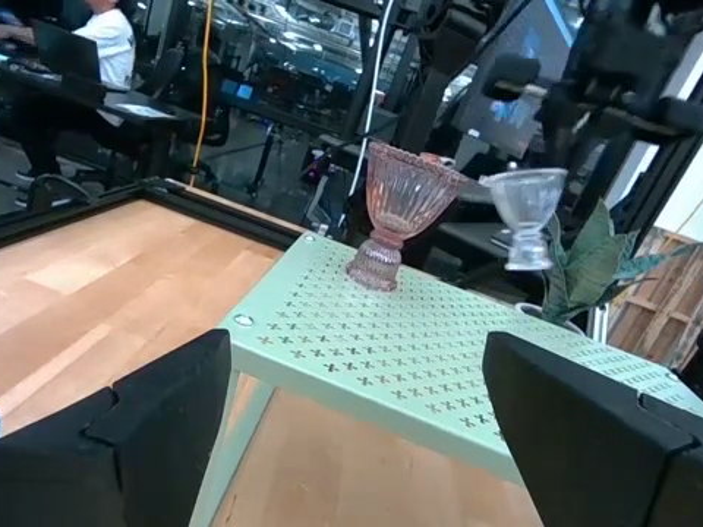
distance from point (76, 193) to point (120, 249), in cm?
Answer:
12.0 centimeters
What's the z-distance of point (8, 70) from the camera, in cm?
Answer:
176.9 centimeters
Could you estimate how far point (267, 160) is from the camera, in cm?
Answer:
300.1 centimeters
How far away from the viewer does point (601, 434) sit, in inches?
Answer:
2.8 inches
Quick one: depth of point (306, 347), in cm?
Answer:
21.9 centimeters
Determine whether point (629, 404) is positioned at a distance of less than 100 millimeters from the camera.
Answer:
Yes
